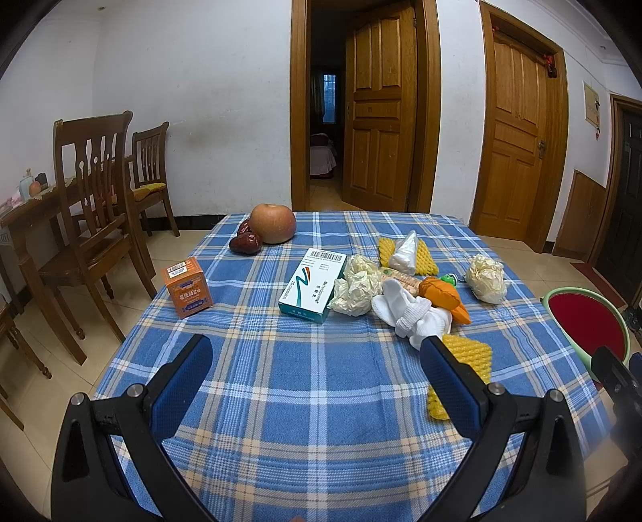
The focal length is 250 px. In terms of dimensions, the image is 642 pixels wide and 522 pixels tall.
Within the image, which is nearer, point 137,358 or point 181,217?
point 137,358

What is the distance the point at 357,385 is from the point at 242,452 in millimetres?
106

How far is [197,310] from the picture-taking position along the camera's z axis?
0.25m

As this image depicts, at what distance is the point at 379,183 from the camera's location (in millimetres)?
2000

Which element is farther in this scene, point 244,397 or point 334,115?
point 334,115

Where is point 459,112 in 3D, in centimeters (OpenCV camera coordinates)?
(94.1, -101.8, 120.8)

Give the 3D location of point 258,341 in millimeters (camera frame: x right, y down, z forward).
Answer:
(-58, 73, 227)

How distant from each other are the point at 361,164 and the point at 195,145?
1427 mm

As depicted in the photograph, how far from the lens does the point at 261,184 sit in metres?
1.63

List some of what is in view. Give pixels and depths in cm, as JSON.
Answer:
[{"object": "blue plaid tablecloth", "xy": [305, 385], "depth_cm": 18.5}, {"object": "orange wrapper", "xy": [443, 297], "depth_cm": 20.9}, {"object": "orange box", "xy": [187, 287], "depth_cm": 23.8}, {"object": "white sock", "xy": [413, 315], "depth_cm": 20.7}, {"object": "tissue pack", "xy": [405, 253], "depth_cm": 30.4}, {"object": "medicine box", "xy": [315, 285], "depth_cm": 26.2}]

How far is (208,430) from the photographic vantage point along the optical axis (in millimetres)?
142

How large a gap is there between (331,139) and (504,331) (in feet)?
13.17

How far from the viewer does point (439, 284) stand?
21.9cm

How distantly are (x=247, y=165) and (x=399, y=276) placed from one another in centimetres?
157.0

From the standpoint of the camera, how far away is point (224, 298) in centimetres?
28.1

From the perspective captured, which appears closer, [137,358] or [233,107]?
[137,358]

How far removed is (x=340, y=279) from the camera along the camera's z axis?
0.28 m

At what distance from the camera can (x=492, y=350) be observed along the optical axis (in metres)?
0.20
